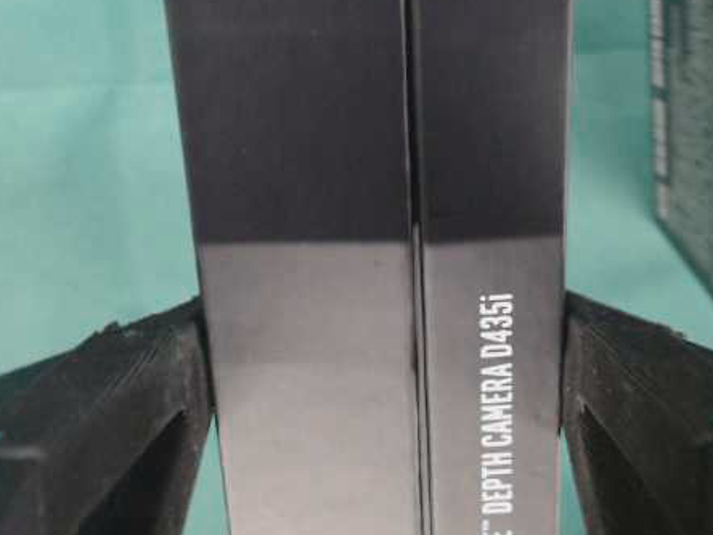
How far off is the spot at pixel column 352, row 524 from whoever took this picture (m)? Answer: approximately 0.15 m
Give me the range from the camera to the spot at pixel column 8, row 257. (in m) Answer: approximately 0.39 m
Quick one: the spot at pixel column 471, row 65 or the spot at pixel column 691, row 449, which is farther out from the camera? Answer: the spot at pixel column 471, row 65
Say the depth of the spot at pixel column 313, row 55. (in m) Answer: approximately 0.13 m
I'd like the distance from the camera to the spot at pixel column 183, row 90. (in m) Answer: approximately 0.13 m
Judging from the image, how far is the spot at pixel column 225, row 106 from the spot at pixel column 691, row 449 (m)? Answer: approximately 0.07 m
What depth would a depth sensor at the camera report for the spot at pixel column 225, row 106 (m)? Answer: approximately 0.13 m
